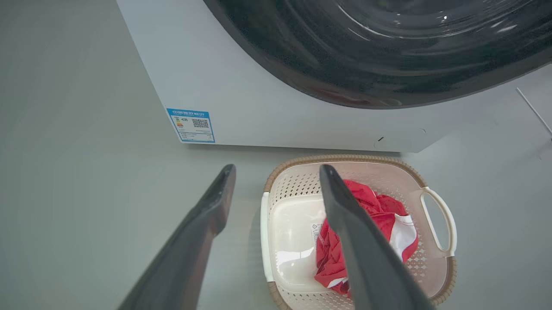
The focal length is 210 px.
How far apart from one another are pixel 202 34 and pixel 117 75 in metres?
0.442

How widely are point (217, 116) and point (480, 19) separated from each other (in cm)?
38.9

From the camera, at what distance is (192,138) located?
0.428 metres

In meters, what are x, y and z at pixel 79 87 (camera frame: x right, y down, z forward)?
(-0.481, -0.191, 0.487)

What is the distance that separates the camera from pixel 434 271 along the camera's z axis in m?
0.327

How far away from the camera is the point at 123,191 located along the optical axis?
15.96 inches

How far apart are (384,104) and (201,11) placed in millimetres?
268

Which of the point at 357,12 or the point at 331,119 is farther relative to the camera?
the point at 331,119

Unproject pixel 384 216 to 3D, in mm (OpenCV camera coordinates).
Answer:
(189, 90, 365)

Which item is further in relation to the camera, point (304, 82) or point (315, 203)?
point (315, 203)

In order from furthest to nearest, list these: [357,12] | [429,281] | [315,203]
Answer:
[315,203] → [429,281] → [357,12]

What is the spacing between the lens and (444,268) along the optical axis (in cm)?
31.7

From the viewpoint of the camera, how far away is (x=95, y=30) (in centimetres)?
58.6

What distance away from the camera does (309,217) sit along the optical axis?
452 millimetres

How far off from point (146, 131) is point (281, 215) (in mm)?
358

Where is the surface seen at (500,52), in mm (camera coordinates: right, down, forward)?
(288, -147, 251)

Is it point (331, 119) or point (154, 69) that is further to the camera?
point (331, 119)

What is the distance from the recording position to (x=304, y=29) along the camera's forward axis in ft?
0.719

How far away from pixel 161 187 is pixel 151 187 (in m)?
0.019

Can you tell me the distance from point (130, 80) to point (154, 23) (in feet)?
1.282

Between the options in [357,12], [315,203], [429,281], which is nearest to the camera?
[357,12]

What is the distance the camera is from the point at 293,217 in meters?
0.445

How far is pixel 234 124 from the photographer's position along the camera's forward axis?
389 millimetres
